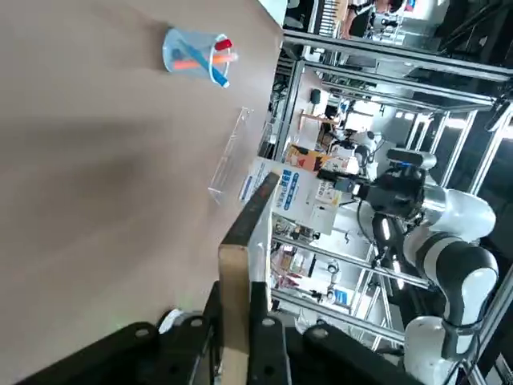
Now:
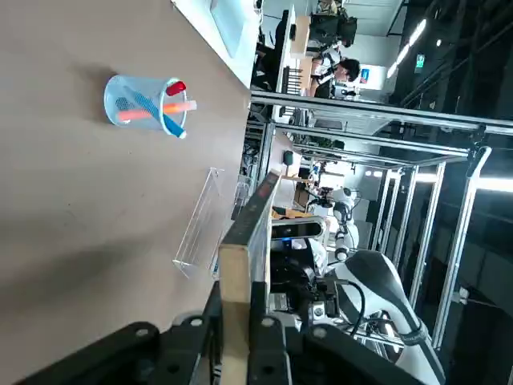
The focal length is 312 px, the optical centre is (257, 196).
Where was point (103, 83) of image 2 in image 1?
[163, 37]
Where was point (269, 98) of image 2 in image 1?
[300, 38]
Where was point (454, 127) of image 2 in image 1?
[484, 77]
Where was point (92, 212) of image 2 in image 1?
[153, 145]
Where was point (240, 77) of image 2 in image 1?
[274, 16]
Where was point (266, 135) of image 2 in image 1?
[295, 72]
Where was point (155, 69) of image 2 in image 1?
[201, 18]
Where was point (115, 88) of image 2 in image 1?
[172, 41]
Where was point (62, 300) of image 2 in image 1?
[133, 210]
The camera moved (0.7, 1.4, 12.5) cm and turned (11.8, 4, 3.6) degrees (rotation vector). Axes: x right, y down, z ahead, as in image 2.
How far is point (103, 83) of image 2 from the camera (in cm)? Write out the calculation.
Match in image 1: (163, 37)
Lens distortion: small
Corrected for the turn = (163, 37) rotated by (-11.8, -4, -3.6) degrees = (139, 115)
Disparity in x = 139 - 103 = 36 px
Pixels from centre = 139 - 257 = -118 px
Depth = (focal length * move right - pixels from centre * move ahead) / disparity = (312 * 0.7 - (-118) * 12.5) / 36 = (218.4 - (-1475)) / 36 = 1693.4 / 36 = 47.0 cm
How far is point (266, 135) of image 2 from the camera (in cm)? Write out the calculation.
Match in image 1: (295, 72)
Lens distortion: small
Corrected for the turn = (295, 72) rotated by (-11.8, -4, -3.6) degrees = (266, 141)
Disparity in y = 141 - 135 = 6 px, too small to triangulate
Depth by eye: about 188.8 cm
